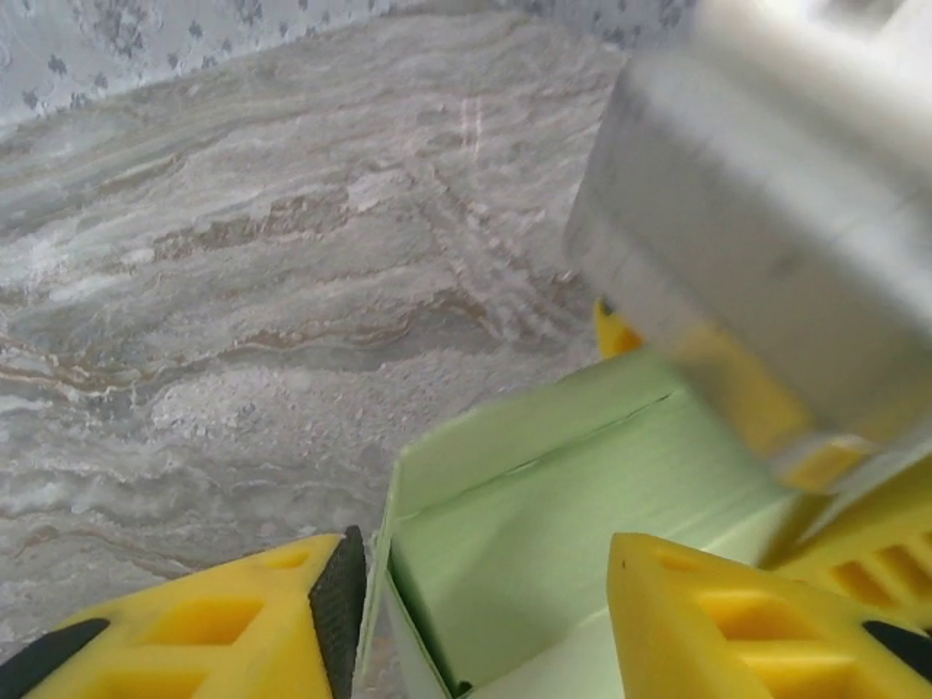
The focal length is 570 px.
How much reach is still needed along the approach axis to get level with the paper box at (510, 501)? 3 cm
